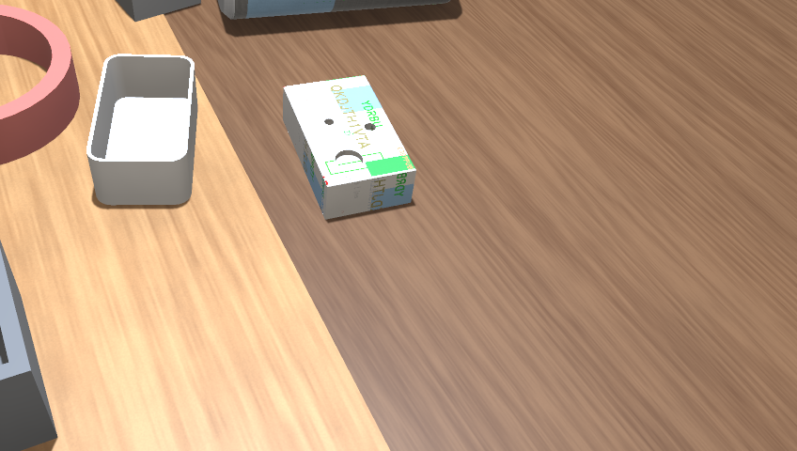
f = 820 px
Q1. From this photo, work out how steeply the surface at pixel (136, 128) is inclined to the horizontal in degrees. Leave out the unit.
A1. 0

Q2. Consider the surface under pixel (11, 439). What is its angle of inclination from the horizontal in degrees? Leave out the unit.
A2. 90

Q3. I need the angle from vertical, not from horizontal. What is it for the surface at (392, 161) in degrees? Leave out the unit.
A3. 90

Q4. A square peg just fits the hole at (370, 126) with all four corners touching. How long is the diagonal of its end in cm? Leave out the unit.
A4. 0.5

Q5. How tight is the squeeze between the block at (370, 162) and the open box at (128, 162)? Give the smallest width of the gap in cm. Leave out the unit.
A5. 4.1

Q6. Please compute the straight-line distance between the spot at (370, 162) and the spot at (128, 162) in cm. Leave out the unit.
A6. 10.2

